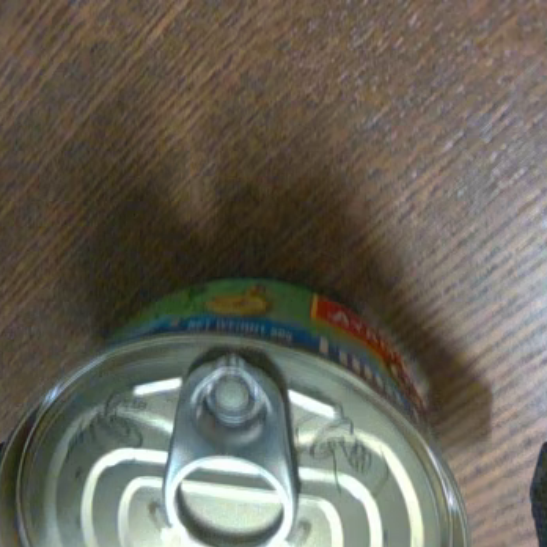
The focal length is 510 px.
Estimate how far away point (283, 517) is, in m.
0.077
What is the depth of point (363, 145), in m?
0.092
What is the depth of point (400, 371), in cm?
9.2
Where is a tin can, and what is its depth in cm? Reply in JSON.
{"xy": [225, 448], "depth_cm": 7.3}
